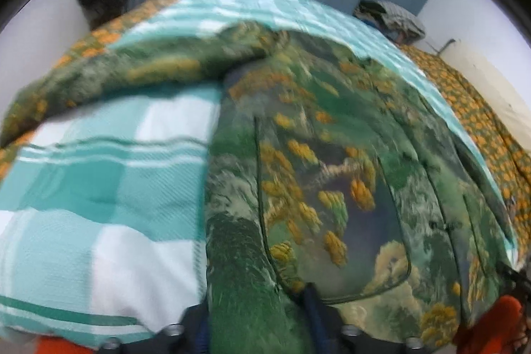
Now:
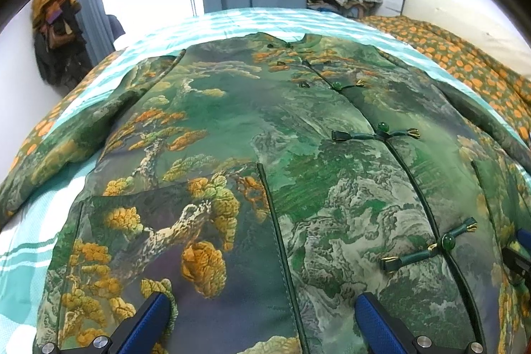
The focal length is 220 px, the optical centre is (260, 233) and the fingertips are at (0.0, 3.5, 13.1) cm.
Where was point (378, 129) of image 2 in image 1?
[422, 160]
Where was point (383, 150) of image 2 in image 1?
[424, 172]
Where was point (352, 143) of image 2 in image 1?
[412, 162]
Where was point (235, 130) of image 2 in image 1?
[357, 128]
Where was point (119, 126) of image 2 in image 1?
[247, 72]
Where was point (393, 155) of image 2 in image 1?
[428, 178]
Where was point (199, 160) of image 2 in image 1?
[341, 137]
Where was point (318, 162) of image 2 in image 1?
[400, 165]
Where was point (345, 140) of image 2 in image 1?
[409, 159]
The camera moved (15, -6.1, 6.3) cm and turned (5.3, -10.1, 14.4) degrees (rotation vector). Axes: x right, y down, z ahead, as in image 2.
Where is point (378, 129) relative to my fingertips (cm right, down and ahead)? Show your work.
Same point in image 1: (422, 160)
Lens distortion: too large to triangulate
Depth: about 15.6 cm
Right of the camera: about 10.4 cm
Down from the camera: about -9.1 cm
From the fingertips = (right, down, depth) - fingertips = (10.4, -9.1, 15.6) - (0.0, 3.5, 13.1) = (10.4, -12.6, 2.5) cm
Between the fingers? no
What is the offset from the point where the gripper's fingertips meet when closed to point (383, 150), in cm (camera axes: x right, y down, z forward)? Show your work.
Same point in image 1: (424, 172)
Lens distortion: too large to triangulate
Depth: about 13.9 cm
Right of the camera: about 9.3 cm
Down from the camera: about -6.3 cm
From the fingertips = (right, down, depth) - fingertips = (9.3, -6.3, 13.9) - (0.0, 3.5, 13.1) = (9.3, -9.8, 0.8) cm
Between the fingers? no
